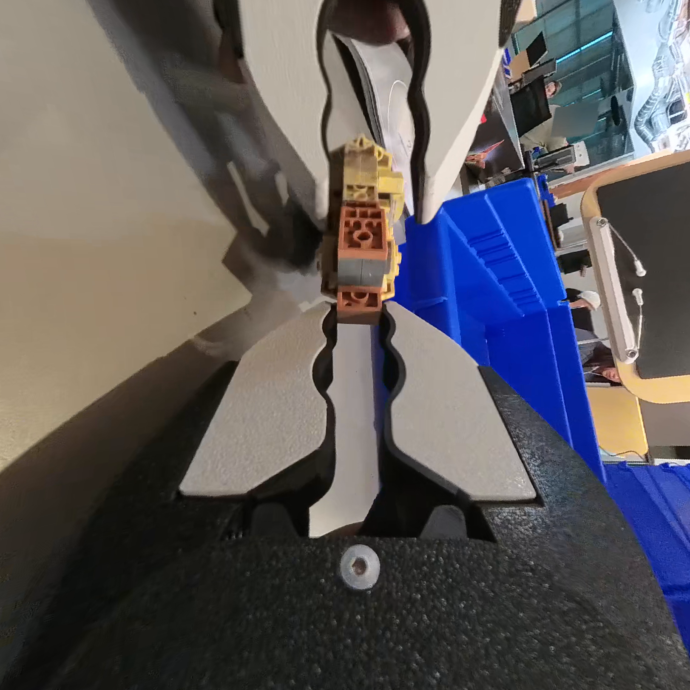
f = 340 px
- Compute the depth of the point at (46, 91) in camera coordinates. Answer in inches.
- 3.8 inches
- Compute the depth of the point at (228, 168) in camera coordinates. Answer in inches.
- 5.7 inches
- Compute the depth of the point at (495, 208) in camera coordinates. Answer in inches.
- 8.4 inches
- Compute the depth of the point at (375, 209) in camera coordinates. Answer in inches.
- 4.8 inches
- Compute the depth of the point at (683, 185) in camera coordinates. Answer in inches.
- 17.4 inches
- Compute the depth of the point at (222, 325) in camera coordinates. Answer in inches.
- 5.2 inches
